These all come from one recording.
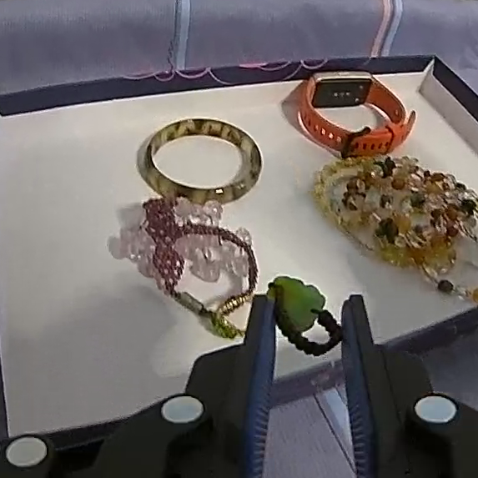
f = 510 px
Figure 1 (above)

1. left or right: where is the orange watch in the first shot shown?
Right.
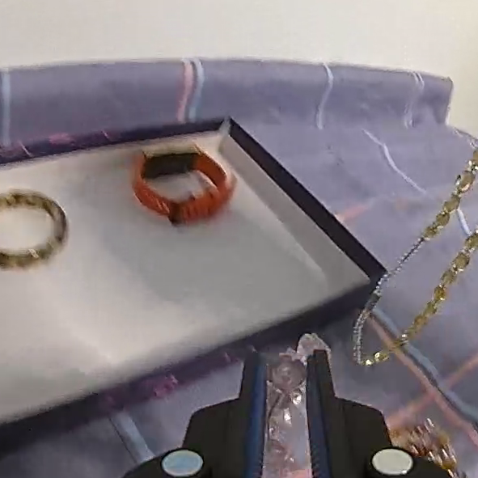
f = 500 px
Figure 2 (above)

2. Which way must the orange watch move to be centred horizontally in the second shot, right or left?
Right.
